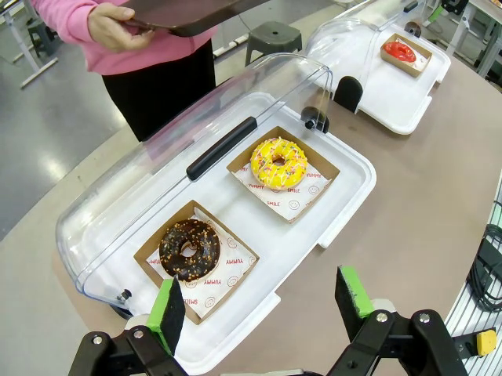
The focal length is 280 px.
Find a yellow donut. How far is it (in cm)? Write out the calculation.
Pixel: (276, 176)
Opposite edges: (259, 144), (298, 182)
Size in pixels = sqrt((298 - 259)^2 + (182 - 144)^2) = 54 px
Actual size: about 9.1 cm
Depth = focal length * actual size / size in pixels = 280 * 9.1 / 54 = 47.2 cm
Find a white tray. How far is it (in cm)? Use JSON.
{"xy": [281, 243], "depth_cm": 43.1}
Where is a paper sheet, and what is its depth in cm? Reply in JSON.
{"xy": [202, 293], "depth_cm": 39.6}
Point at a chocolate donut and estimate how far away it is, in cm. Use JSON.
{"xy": [190, 268], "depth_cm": 38.4}
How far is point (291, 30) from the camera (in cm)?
152.3
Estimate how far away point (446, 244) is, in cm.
42.3
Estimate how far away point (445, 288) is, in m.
0.39
